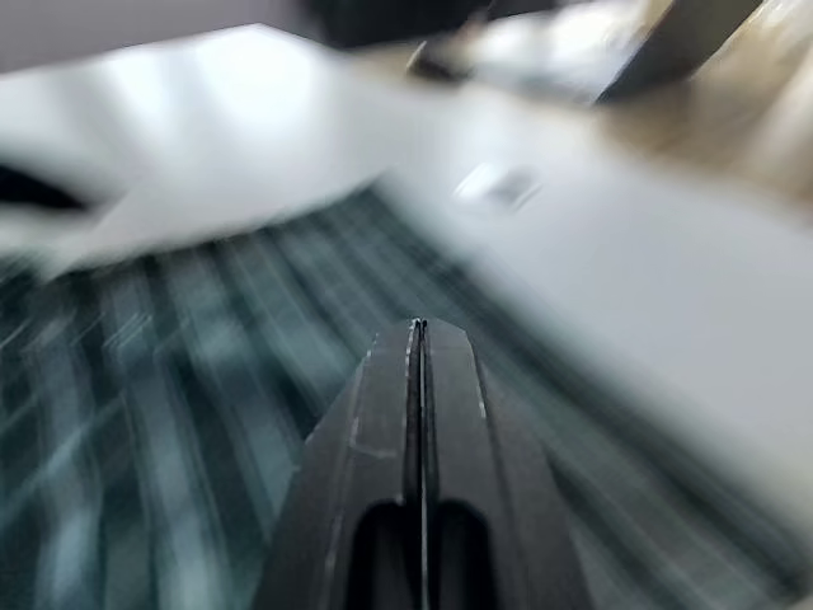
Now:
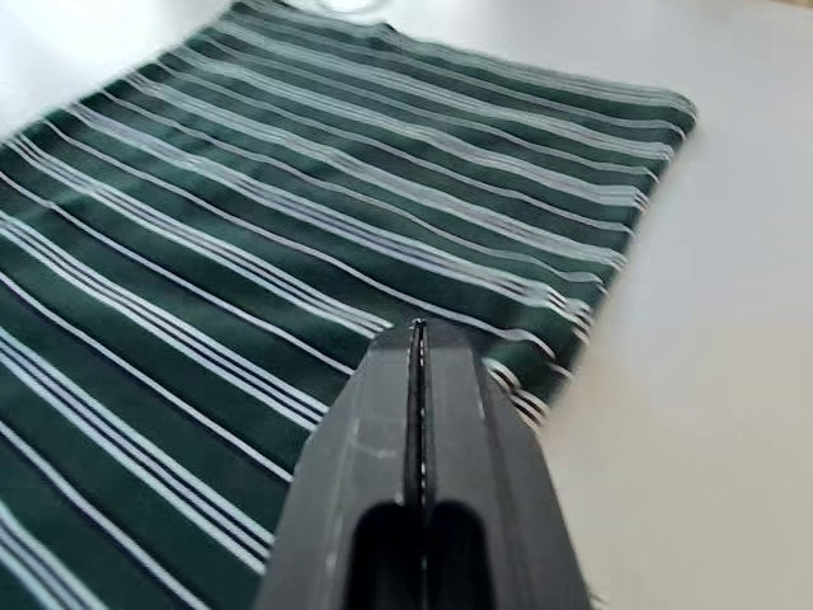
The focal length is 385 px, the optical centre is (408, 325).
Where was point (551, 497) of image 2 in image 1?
on the gripper
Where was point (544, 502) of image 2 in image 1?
on the gripper
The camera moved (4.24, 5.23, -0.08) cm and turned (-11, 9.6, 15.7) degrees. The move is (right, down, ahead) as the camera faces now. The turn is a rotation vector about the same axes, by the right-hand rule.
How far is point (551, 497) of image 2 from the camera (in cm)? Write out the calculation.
Match in image 1: it moves with the camera, so can't triangulate
Depth by eye ≈ 5.7 cm
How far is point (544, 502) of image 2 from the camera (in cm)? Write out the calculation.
Match in image 1: it moves with the camera, so can't triangulate
Depth by eye ≈ 5.6 cm
